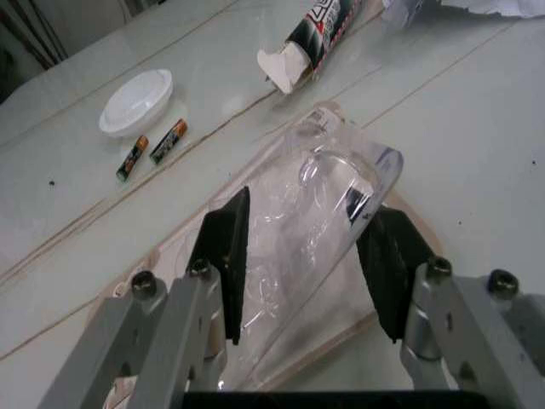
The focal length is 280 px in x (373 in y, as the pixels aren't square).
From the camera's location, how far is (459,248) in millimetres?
107

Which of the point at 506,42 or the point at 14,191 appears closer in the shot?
the point at 506,42

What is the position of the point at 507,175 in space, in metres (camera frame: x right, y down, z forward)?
(0.101, -0.009, 0.115)

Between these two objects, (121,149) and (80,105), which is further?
(80,105)

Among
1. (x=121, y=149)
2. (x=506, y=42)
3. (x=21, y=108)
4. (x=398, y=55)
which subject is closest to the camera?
(x=506, y=42)

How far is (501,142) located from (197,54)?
1.083 ft

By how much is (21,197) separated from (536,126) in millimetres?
440

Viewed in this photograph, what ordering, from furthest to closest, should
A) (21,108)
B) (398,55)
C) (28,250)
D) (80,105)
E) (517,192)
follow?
1. (21,108)
2. (80,105)
3. (28,250)
4. (398,55)
5. (517,192)

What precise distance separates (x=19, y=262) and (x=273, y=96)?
0.239 meters

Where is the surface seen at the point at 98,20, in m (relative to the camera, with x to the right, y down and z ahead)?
(-1.237, -1.002, 1.995)

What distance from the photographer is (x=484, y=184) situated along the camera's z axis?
0.117 metres

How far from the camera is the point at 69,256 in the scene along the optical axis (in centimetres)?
21.0

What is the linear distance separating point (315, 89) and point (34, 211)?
11.36 inches

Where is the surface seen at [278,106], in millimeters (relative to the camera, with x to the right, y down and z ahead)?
(8, -57, 215)

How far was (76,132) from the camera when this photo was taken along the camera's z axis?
36.5 centimetres

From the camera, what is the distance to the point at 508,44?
158 millimetres

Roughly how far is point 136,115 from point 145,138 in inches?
1.94

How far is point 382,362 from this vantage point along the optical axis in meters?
0.098

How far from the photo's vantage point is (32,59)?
2.107 metres

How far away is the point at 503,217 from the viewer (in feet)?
0.352

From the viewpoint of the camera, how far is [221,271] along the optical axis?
0.091 m

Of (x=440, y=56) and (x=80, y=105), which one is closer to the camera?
(x=440, y=56)
